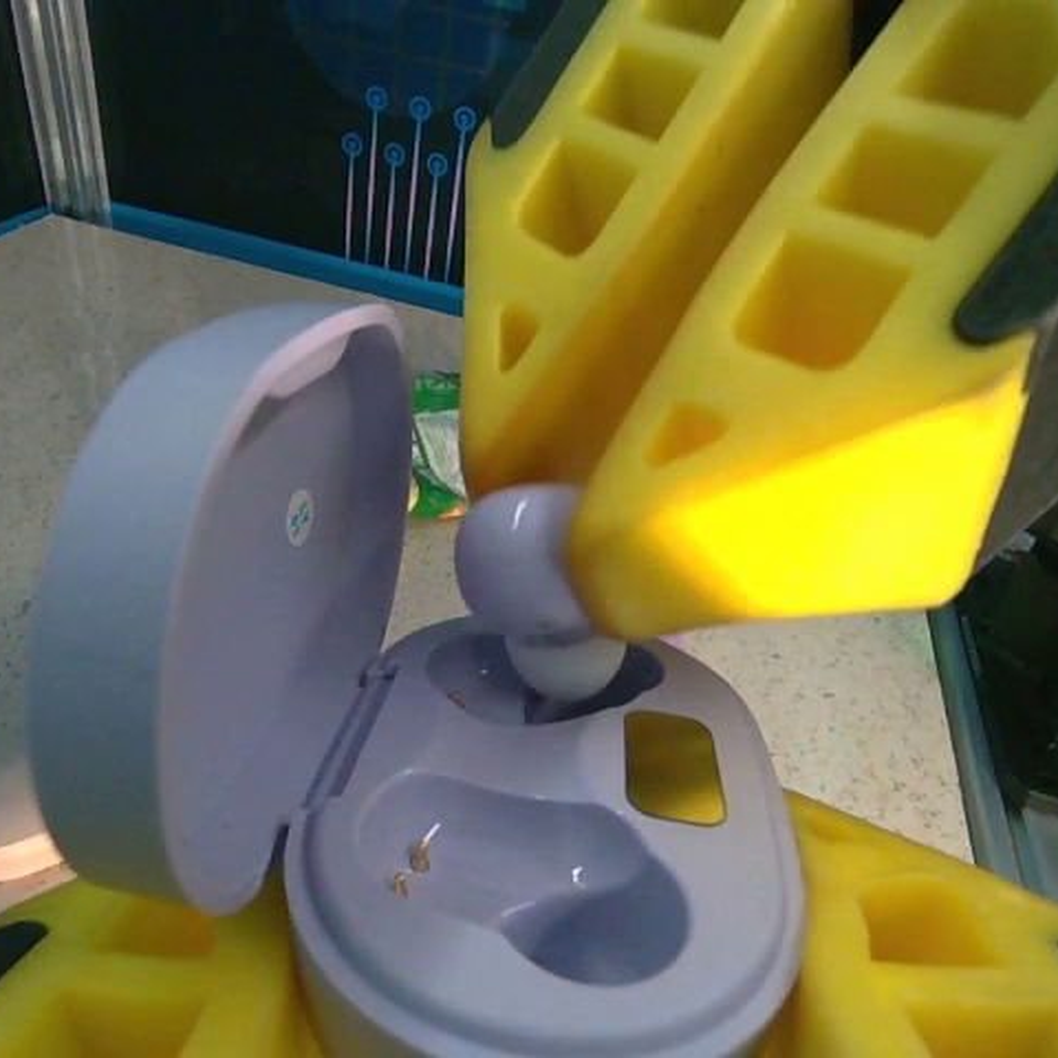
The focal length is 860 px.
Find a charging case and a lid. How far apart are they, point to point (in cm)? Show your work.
Charging case: pixel (571, 887), depth ≈ 6.5 cm
Lid: pixel (283, 428), depth ≈ 7.4 cm
Offset across the image ≈ 4.3 cm
Depth offset = 7.4 − 6.5 = 0.9 cm
Total distance = √(offset across the image² + depth offset²) = √(4.3² + 0.9²) = 4.4 cm
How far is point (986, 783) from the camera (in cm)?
37.9
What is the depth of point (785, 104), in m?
0.083
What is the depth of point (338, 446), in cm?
8.6
